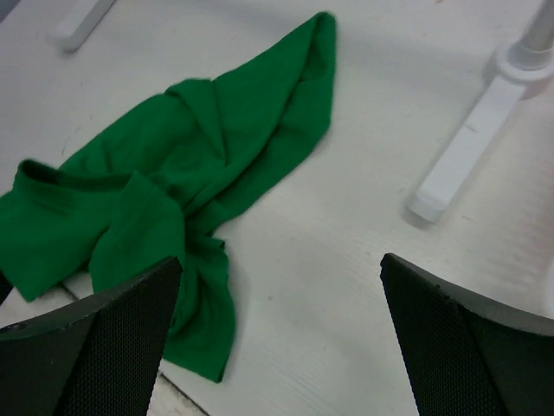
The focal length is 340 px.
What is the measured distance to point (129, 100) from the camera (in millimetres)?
421

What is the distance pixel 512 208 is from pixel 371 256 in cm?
13.2

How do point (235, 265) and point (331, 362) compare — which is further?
point (235, 265)

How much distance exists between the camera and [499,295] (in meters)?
0.285

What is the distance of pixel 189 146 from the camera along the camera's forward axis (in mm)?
361

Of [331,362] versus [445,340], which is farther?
[331,362]

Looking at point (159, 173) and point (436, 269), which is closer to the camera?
point (436, 269)

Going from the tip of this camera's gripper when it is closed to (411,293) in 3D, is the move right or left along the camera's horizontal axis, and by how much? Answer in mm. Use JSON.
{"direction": "right", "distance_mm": 44}

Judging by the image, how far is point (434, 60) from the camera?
1.177 ft

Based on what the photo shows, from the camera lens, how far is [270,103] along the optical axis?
35.7cm

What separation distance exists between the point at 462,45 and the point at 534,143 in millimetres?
129

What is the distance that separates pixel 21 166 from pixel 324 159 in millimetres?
275

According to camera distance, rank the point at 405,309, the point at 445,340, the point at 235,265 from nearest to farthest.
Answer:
the point at 445,340, the point at 405,309, the point at 235,265

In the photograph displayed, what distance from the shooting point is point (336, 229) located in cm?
32.7

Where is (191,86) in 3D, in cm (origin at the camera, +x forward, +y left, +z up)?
(36.1, 9.8, 13.6)

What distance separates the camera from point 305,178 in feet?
1.142

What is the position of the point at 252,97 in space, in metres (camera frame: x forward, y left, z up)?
(0.367, 0.034, 0.125)

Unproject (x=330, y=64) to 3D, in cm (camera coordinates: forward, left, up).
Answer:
(36.5, -5.0, 16.0)

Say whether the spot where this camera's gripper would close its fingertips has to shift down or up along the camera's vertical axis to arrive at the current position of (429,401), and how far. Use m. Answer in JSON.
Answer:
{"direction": "down", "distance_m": 0.039}

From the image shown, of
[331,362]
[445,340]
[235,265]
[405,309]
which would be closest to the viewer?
[445,340]

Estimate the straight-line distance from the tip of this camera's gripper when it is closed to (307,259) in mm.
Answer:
178

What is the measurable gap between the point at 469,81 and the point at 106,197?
36.7cm

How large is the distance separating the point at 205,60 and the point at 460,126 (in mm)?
302

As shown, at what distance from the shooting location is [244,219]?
347 mm

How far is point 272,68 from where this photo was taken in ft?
1.213

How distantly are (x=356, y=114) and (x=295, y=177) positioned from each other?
0.304 feet

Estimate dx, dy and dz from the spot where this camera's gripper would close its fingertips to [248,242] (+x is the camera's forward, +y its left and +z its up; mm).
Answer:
(191, 34, -11)
